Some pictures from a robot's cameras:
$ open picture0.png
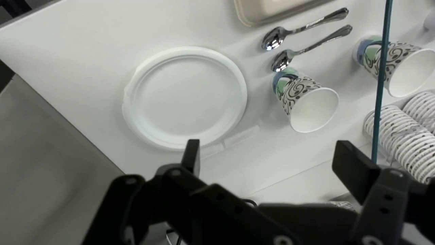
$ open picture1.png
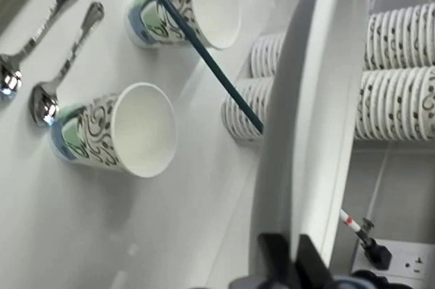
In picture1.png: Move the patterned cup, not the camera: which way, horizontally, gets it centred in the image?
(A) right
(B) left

(A) right

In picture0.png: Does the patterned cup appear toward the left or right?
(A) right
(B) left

(A) right

